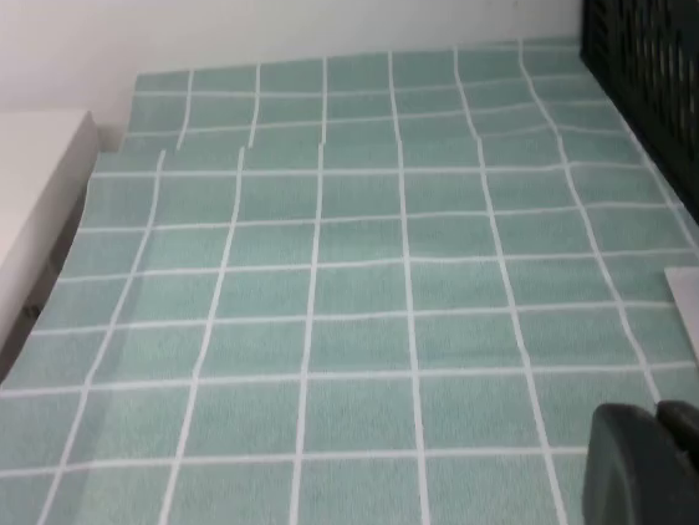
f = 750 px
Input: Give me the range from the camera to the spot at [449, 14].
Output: 568 millimetres
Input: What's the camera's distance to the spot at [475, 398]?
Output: 321 millimetres
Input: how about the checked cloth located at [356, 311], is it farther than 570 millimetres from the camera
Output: nope
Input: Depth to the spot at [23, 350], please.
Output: 363 millimetres
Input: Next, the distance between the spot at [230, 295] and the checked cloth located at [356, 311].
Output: 66 millimetres
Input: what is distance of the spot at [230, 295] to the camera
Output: 384 millimetres
